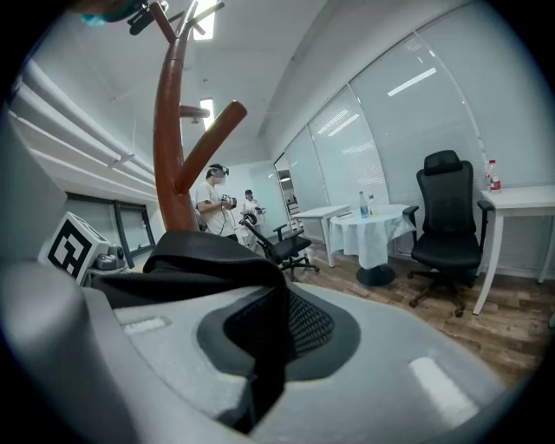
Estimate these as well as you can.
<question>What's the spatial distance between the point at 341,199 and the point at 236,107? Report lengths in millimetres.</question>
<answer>2214 millimetres.</answer>
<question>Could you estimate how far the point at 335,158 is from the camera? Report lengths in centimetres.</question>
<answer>188.5 centimetres.</answer>
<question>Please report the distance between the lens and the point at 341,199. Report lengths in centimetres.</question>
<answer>202.5 centimetres.</answer>
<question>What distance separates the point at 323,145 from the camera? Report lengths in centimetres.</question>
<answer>200.9 centimetres.</answer>
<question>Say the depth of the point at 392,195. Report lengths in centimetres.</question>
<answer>125.6 centimetres.</answer>
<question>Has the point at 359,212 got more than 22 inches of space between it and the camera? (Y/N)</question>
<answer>Y.</answer>
